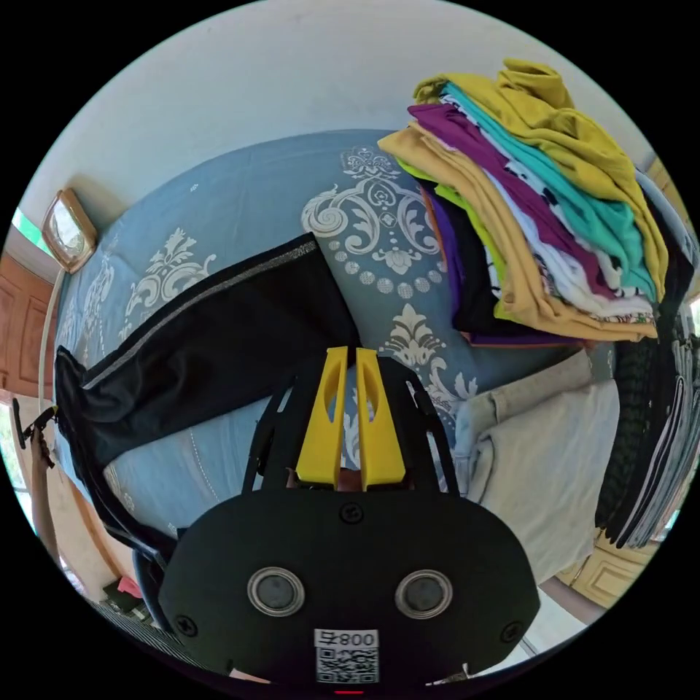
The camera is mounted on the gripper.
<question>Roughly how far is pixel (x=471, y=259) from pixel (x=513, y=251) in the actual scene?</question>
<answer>That's roughly 5.1 centimeters.</answer>
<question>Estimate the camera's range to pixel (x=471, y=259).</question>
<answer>I'd estimate 15.1 centimeters.</answer>
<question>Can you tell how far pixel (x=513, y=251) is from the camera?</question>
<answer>It's about 10.2 centimeters away.</answer>
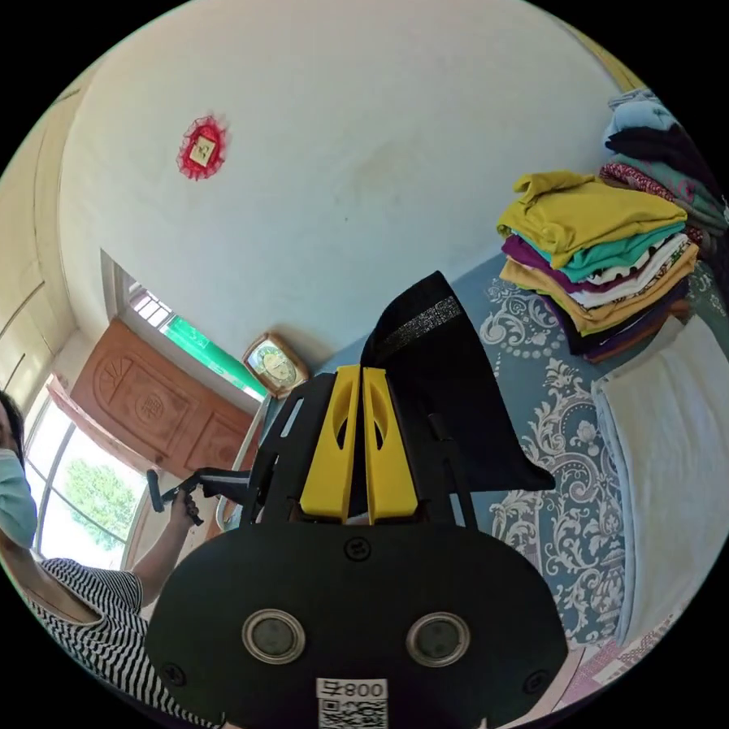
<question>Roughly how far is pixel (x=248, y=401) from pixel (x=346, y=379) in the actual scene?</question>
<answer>That's roughly 230.9 centimeters.</answer>
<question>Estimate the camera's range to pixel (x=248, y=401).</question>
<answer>I'd estimate 207.8 centimeters.</answer>
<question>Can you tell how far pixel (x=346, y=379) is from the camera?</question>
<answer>It's about 10.6 centimeters away.</answer>
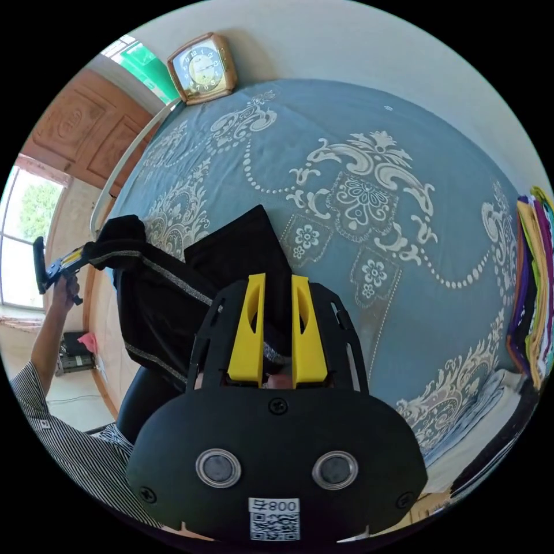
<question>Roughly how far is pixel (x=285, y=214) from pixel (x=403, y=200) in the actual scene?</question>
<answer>That's roughly 18.7 centimeters.</answer>
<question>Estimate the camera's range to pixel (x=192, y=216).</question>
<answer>I'd estimate 29.0 centimeters.</answer>
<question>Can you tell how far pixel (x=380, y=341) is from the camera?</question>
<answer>It's about 17.9 centimeters away.</answer>
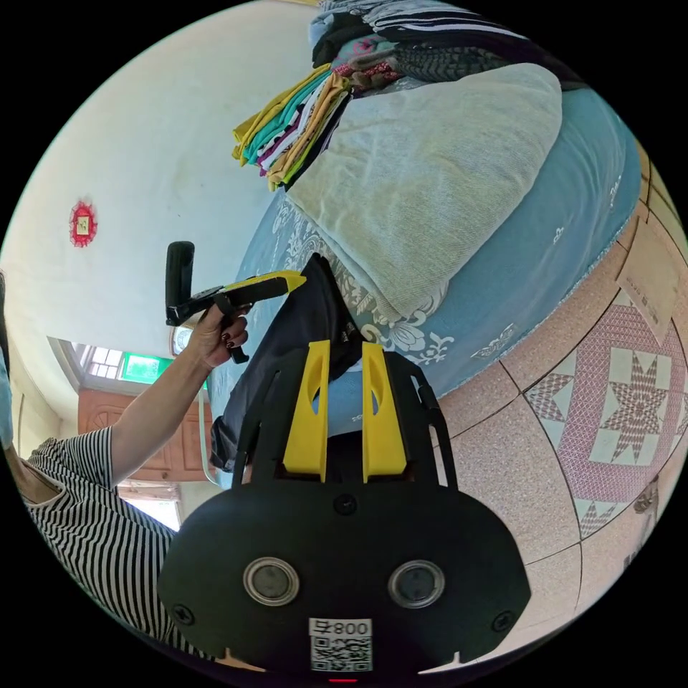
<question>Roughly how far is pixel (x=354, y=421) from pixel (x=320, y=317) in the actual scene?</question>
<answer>That's roughly 16.3 centimeters.</answer>
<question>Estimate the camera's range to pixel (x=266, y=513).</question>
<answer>I'd estimate 4.1 centimeters.</answer>
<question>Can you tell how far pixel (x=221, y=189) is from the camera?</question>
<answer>It's about 61.2 centimeters away.</answer>
